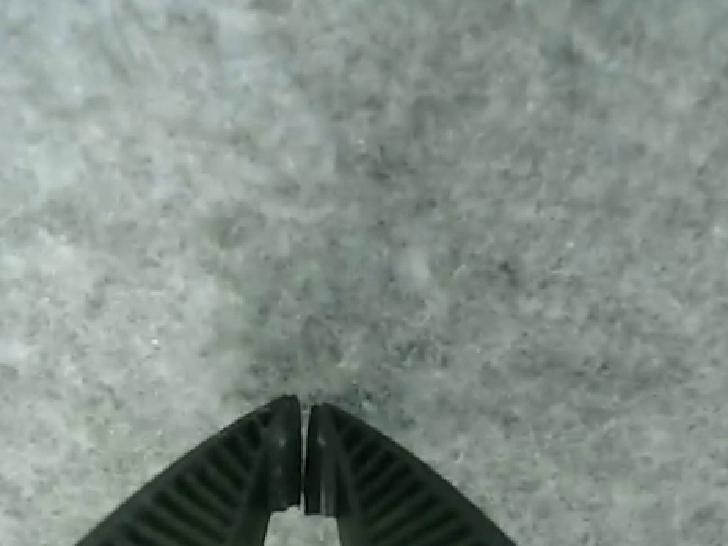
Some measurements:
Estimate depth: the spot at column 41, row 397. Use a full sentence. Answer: The estimated depth of the spot at column 41, row 397 from the camera is 0.125 m.
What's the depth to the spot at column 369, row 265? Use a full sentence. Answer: The distance between the lens and the spot at column 369, row 265 is 0.120 m.
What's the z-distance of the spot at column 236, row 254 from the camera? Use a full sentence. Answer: The photo places the spot at column 236, row 254 at a depth of 0.120 m.
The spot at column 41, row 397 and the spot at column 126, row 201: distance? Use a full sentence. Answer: The vector from the spot at column 41, row 397 to the spot at column 126, row 201 has a length of 0.039 m.
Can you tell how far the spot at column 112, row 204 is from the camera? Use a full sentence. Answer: Measured from the camera, the spot at column 112, row 204 is 0.118 m away.
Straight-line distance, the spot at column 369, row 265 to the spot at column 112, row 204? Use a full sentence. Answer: Taking depth into account, the spot at column 369, row 265 and the spot at column 112, row 204 are 0.044 m apart.
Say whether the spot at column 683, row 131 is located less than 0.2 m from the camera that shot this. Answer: yes
